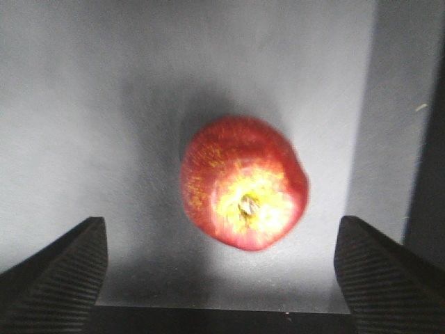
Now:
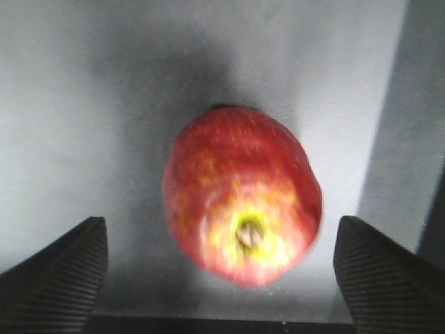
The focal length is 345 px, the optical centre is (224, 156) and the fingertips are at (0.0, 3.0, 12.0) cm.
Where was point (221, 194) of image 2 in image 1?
[226, 173]
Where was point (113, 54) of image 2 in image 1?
[140, 78]
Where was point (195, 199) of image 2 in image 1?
[206, 178]
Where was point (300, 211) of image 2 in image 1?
[288, 186]
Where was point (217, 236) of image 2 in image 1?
[224, 206]
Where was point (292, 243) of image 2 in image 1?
[283, 212]
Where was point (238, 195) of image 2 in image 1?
[239, 174]
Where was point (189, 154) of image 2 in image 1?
[201, 147]
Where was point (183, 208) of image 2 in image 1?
[197, 187]
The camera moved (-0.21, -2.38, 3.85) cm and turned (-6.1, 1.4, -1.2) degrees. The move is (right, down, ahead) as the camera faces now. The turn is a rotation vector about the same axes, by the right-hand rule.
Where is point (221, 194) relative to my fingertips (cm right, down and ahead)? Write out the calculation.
Same point in image 1: (226, 173)
Lens distortion: small
With the camera's turn undone = (226, 173) rotated by (6.1, -1.4, 1.2) degrees = (218, 136)
Parallax in y = 136 - 194 = -58 px
Pixels from centre = 136 - 156 = -20 px
Depth = (focal length * move down - pixels from centre * move ahead) / parallax = (345 * (-2.38) - (-20) * 3.85) / (-58) = (-821.1 - (-77)) / (-58) = -744.1 / (-58) = 12.8 cm
Right of the camera = (x - centre x) * depth / focal length = (221 - 224) * 12.8 / 345 = -0.1 cm
Down from the camera = (y - centre y) * depth / focal length = (194 - 156) * 12.8 / 345 = 1.4 cm
Offset = (right, down, depth) - fingertips = (-0.1, 1.4, 12.8) - (0.0, 3.0, 12.0) = (-0.1, -1.6, 0.8) cm
Between the fingers? maybe
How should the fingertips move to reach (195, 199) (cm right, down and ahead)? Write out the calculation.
Same point in image 1: (206, 178)
Lens distortion: small
With the camera's turn undone = (206, 178) rotated by (6.1, -1.4, 1.2) degrees = (197, 141)
Parallax in y = 141 - 199 = -58 px
Pixels from centre = 141 - 156 = -15 px
Depth = (focal length * move down - pixels from centre * move ahead) / parallax = (345 * (-2.38) - (-15) * 3.85) / (-58) = (-821.1 - (-57.75)) / (-58) = -763.35 / (-58) = 13.2 cm
Right of the camera = (x - centre x) * depth / focal length = (195 - 224) * 13.2 / 345 = -1.1 cm
Down from the camera = (y - centre y) * depth / focal length = (199 - 156) * 13.2 / 345 = 1.6 cm
Offset = (right, down, depth) - fingertips = (-1.1, 1.6, 13.2) - (0.0, 3.0, 12.0) = (-1.1, -1.4, 1.2) cm
Between the fingers? no
